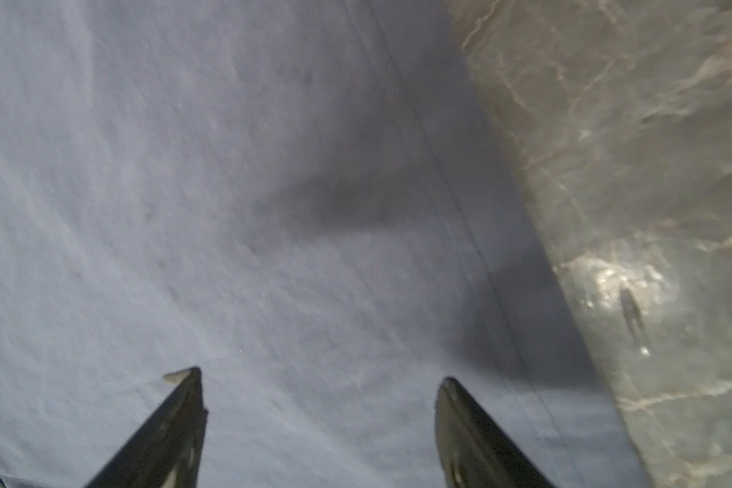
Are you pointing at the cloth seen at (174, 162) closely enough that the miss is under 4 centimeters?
No
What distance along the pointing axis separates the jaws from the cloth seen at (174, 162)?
0.068 meters
